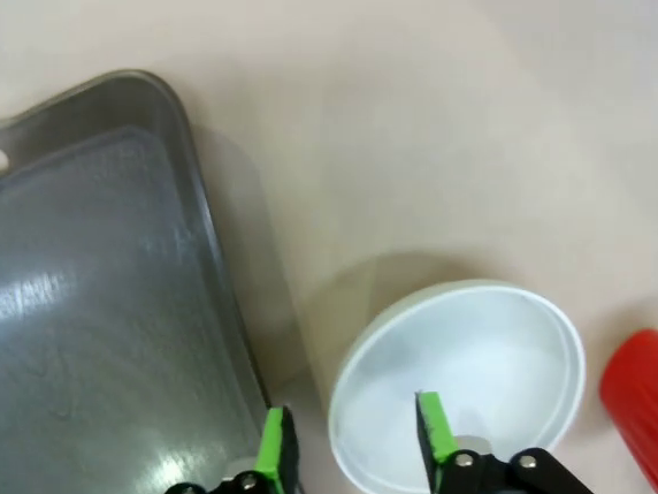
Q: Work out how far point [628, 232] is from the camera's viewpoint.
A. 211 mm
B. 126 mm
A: A.
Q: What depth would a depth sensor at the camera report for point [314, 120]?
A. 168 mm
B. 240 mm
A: A.
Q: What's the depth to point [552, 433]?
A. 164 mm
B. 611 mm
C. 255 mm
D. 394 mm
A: A.
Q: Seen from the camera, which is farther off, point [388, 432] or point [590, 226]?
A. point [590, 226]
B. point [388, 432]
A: A.
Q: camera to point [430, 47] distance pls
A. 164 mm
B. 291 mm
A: A.
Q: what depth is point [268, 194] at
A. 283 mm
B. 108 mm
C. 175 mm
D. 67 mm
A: C.
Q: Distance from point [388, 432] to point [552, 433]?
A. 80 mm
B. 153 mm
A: A.
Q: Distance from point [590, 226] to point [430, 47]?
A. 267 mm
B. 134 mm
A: B.
